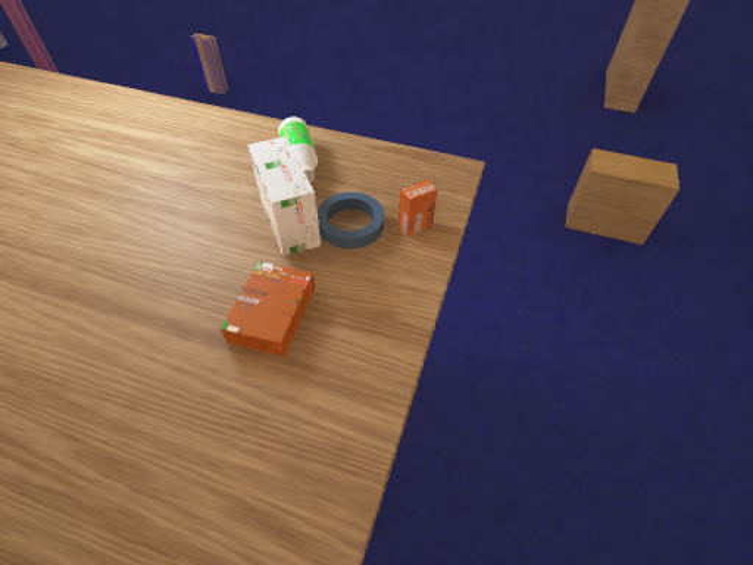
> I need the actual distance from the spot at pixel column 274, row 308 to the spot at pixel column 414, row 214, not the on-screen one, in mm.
260 millimetres
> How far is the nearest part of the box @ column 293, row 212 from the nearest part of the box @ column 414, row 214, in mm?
132 millimetres
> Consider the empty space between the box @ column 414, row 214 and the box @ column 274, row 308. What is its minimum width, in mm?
176 millimetres
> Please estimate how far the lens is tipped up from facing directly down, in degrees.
39 deg
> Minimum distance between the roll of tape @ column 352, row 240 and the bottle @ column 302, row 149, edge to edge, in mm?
58 millimetres
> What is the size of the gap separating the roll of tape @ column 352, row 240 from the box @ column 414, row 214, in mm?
23 millimetres
